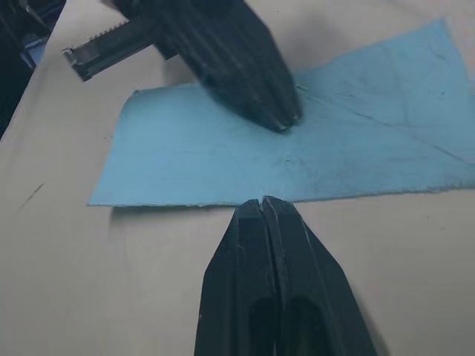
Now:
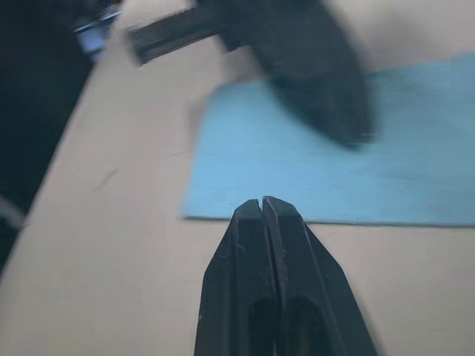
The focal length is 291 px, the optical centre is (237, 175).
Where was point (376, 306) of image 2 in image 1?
hidden
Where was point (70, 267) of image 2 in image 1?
[13, 278]
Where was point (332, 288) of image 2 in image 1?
on the gripper
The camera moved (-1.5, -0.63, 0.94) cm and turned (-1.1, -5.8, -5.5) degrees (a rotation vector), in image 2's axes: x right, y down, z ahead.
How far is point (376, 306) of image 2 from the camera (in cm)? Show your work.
Match in image 1: hidden, so can't triangulate
Depth ~ 7.9 cm
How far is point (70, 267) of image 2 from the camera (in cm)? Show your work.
Match in image 1: (13, 278)
Lens distortion: too large to triangulate
Depth ~ 11.9 cm
